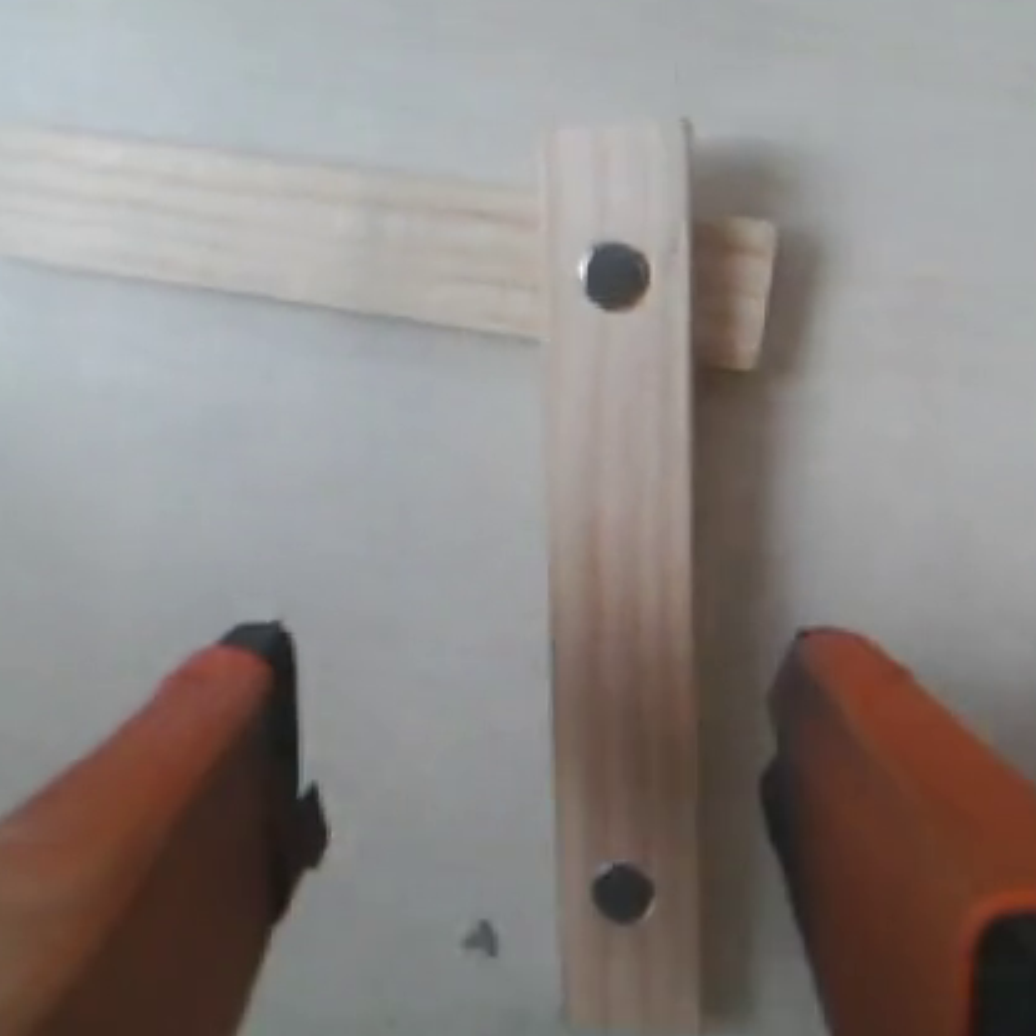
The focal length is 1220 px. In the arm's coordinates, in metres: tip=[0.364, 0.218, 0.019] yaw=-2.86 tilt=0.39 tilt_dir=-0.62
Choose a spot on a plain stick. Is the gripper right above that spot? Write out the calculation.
Plain stick: at (260, 232)
Going straight down, the gripper lands at: (593, 655)
Error right in the picture ≈ -0.047 m
Error up in the picture ≈ 0.050 m
Picture right, in the arm's axes = (cos(yaw), sin(yaw)) = (cos(-2.86), sin(-2.86)) = (-0.961, -0.278)
Picture up, in the arm's axes = (-sin(yaw), cos(yaw)) = (0.278, -0.961)
Move = error right * picture right + error up * picture up = -0.047 * (-0.961, -0.278) + 0.050 * (0.278, -0.961) = (0.059, -0.035) m
New position = tip + move = (0.364, 0.218) + (0.059, -0.035) = (0.423, 0.183) m
Length of the move = sqrt(0.059^2 + (-0.035)^2) = 0.069 m
Lined up (within 0.02 m)? 0.069 >= 0.02, so no
